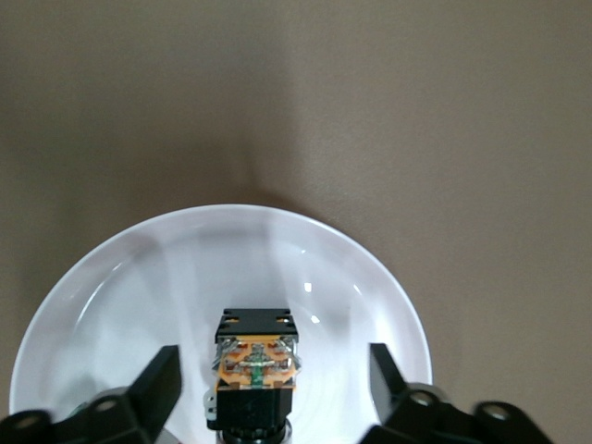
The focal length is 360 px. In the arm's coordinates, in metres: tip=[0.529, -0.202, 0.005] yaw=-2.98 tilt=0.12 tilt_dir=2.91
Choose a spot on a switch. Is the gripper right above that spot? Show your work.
Switch: at (254, 365)
Where the gripper would land: (274, 353)
Offset right in the picture: about -0.008 m
Offset up in the picture: about 0.004 m
Picture right, in the arm's axes = (cos(yaw), sin(yaw)) = (cos(-2.98), sin(-2.98)) = (-0.987, -0.161)
Picture up, in the arm's axes = (-sin(yaw), cos(yaw)) = (0.161, -0.987)
Move = offset right * picture right + offset up * picture up = -0.008 * (-0.987, -0.161) + 0.004 * (0.161, -0.987) = (0.009, -0.003) m
Goal = tip + move = (0.529, -0.202) + (0.009, -0.003) = (0.538, -0.205) m
Length of the move = sqrt(0.009^2 + (-0.003)^2) = 0.009 m
Lined up (within 0.02 m)? 0.009 < 0.02, so yes
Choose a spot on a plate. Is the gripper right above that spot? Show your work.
Plate: at (139, 254)
Where the gripper would land: (274, 353)
Offset right in the picture: about -0.057 m
Offset up in the picture: about 0.047 m
Picture right, in the arm's axes = (cos(yaw), sin(yaw)) = (cos(-2.98), sin(-2.98)) = (-0.987, -0.161)
Picture up, in the arm's axes = (-sin(yaw), cos(yaw)) = (0.161, -0.987)
Move = offset right * picture right + offset up * picture up = -0.057 * (-0.987, -0.161) + 0.047 * (0.161, -0.987) = (0.064, -0.037) m
Goal = tip + move = (0.529, -0.202) + (0.064, -0.037) = (0.593, -0.239) m
Length of the move = sqrt(0.064^2 + (-0.037)^2) = 0.074 m
Lined up (within 0.02 m)? 0.074 >= 0.02, so no
